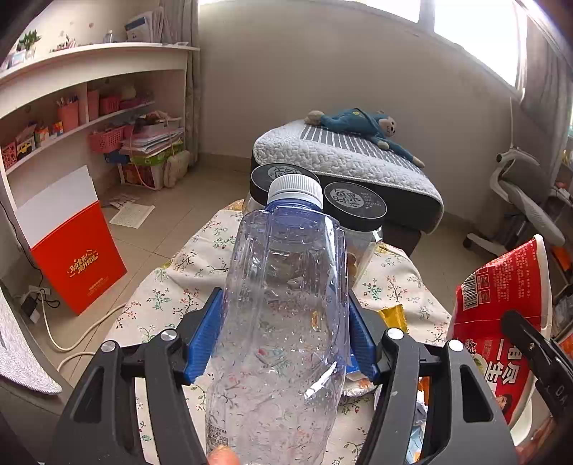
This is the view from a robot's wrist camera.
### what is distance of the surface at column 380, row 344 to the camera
It's about 6.9 cm away.

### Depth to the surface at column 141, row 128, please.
Approximately 78.3 cm.

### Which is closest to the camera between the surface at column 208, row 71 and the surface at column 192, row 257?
The closer one is the surface at column 192, row 257.

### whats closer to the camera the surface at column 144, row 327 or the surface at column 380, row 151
the surface at column 144, row 327

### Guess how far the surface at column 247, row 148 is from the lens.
It's about 117.1 cm away.

